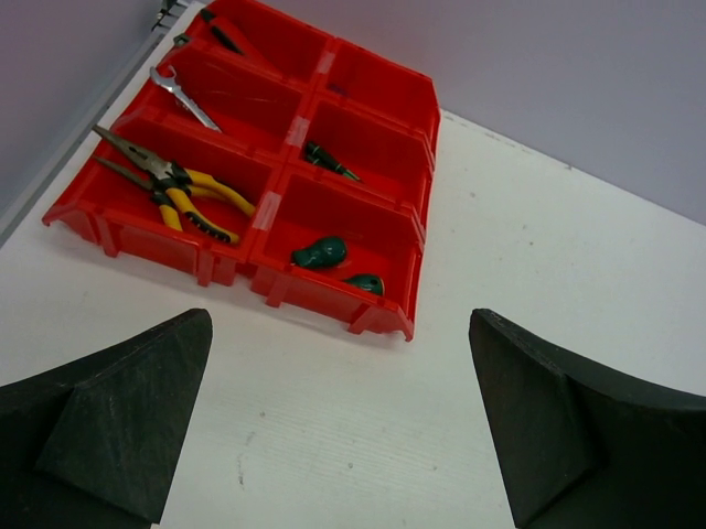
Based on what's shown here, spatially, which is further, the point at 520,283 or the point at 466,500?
the point at 520,283

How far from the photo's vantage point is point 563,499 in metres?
0.08

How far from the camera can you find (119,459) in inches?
3.67

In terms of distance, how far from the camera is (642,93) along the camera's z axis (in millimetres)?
610

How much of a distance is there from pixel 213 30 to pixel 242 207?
0.842 ft

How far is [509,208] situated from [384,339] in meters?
0.30

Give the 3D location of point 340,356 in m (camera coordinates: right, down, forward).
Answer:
(-0.016, 0.087, 0.433)

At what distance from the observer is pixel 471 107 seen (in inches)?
26.72

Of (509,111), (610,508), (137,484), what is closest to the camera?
(610,508)

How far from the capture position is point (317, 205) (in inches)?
17.88

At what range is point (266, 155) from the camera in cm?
42.0

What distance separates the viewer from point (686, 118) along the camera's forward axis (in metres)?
0.63

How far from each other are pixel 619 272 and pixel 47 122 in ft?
2.50

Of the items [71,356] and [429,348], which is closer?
[71,356]

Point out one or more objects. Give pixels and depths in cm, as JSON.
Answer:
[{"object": "red organiser tray", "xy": [331, 300], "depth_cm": 40.8}, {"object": "silver wrench", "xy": [185, 99], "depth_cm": 47.1}, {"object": "green-handled screwdriver", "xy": [320, 252], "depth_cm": 44.7}]

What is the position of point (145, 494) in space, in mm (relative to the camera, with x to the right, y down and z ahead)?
(-52, 55, 104)

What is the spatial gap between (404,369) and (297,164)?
0.24m

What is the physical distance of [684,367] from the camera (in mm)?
586
